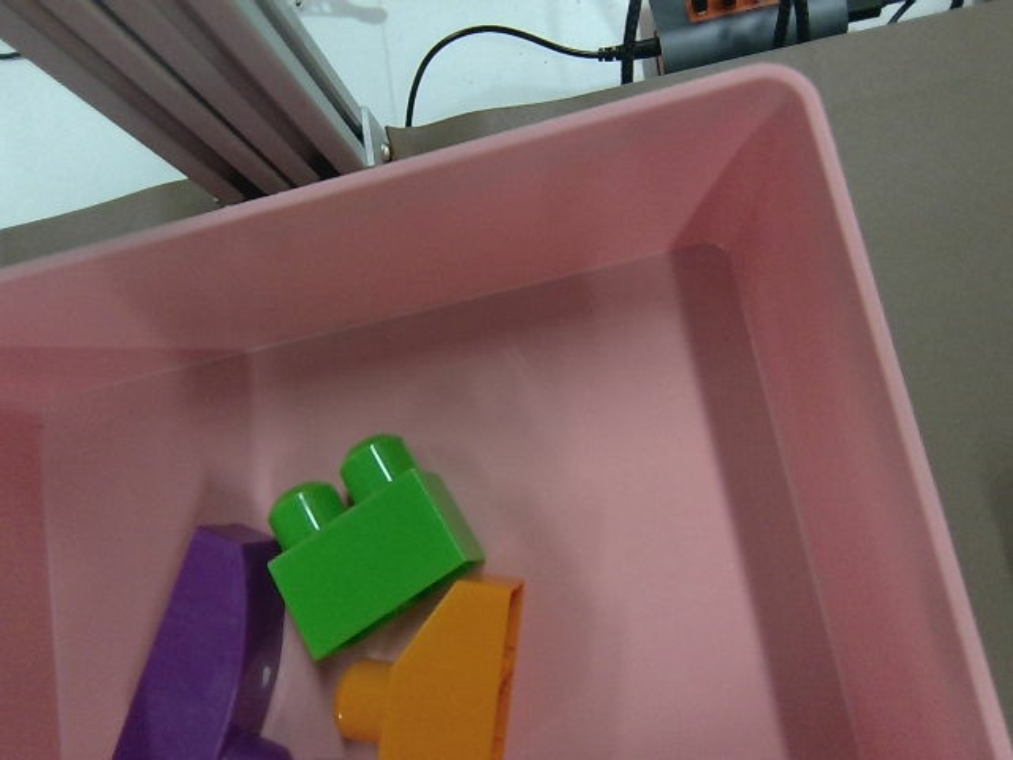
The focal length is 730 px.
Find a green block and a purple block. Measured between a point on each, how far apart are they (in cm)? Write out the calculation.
Green block: at (356, 562), depth ≈ 25.5 cm
Purple block: at (198, 708), depth ≈ 25.5 cm
Offset in the image plane ≈ 7.6 cm
Depth offset = 25.5 − 25.5 = 0.0 cm
Distance = √(offset in the image plane² + depth offset²) = √(7.6² + 0.0²) = 7.6 cm
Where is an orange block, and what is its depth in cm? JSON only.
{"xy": [437, 703], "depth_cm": 24.3}
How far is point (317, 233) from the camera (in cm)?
22.4
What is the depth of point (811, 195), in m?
0.19
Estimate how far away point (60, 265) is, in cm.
21.7
